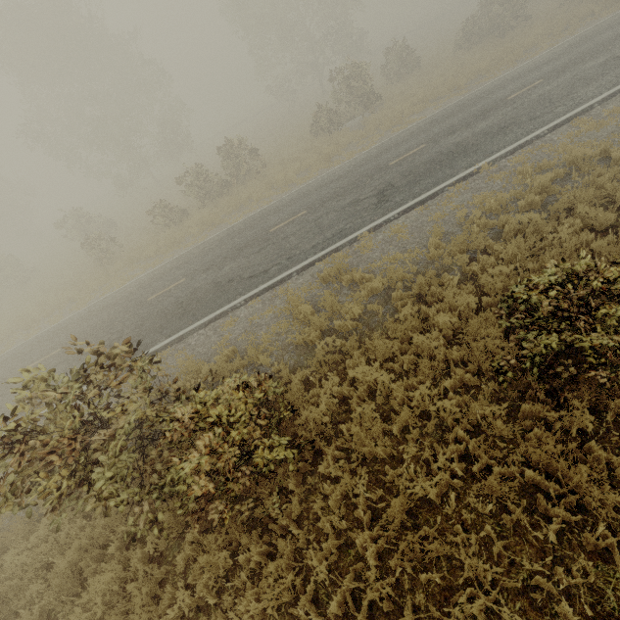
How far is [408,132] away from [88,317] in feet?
58.0

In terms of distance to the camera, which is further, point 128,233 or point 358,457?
point 128,233

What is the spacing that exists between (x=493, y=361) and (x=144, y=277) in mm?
15424

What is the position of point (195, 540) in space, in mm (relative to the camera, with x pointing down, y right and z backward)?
(3985, -1985, -5441)

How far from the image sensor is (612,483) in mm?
3998

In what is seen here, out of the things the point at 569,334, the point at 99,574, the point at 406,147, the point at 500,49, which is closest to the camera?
the point at 569,334

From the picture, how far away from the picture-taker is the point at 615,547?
11.3ft

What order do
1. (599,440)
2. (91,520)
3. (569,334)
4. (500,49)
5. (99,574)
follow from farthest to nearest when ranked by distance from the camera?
(500,49)
(91,520)
(99,574)
(599,440)
(569,334)

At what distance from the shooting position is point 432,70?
23994 millimetres

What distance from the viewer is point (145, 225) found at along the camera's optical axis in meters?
23.5

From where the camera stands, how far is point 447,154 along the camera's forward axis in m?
11.9

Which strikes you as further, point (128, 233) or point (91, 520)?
point (128, 233)

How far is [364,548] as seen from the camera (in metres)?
4.45

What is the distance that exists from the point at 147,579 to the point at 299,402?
3737mm

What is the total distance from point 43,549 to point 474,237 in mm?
11401

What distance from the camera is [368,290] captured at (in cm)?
804

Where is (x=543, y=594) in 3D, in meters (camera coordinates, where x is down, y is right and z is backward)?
(3.23, 2.65, -3.57)

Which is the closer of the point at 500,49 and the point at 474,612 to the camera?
the point at 474,612

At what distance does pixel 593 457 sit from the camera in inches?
161

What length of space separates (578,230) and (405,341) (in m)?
4.57

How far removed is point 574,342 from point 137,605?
707cm

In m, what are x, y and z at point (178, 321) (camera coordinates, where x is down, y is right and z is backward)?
(0.40, -4.52, -10.81)

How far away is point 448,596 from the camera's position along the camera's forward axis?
12.7 ft
